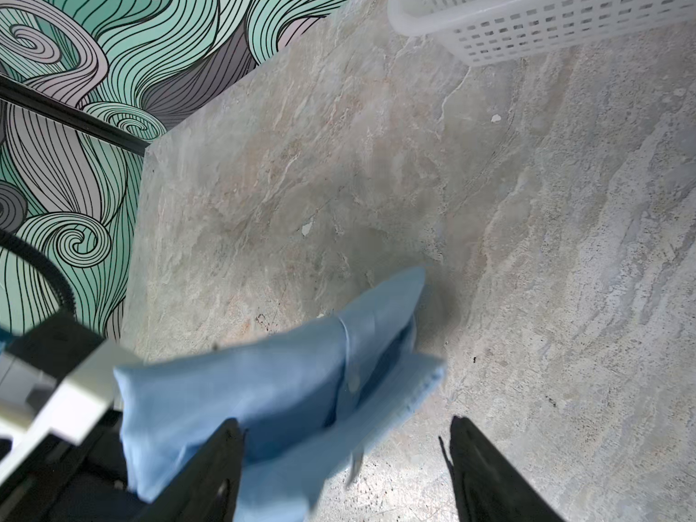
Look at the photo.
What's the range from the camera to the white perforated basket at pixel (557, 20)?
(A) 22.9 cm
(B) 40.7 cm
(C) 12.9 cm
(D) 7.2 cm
(A)

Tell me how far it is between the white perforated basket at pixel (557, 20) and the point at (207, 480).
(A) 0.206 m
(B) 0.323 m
(B)

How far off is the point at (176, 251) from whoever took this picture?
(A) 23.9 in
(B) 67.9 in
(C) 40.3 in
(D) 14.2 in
(A)

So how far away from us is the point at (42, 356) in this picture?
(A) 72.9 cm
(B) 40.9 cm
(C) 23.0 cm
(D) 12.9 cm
(D)

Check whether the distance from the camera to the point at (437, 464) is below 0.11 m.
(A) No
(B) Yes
(A)

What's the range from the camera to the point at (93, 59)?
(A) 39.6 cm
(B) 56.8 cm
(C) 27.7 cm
(B)

